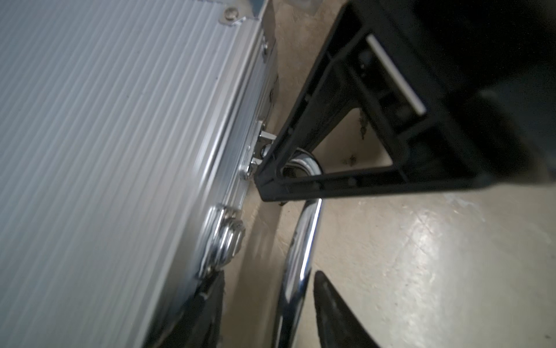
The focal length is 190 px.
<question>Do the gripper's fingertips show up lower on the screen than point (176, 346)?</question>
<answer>No.</answer>
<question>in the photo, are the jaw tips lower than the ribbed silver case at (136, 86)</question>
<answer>Yes.</answer>
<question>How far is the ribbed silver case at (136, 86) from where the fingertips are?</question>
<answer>The ribbed silver case at (136, 86) is 10.0 cm away.</answer>
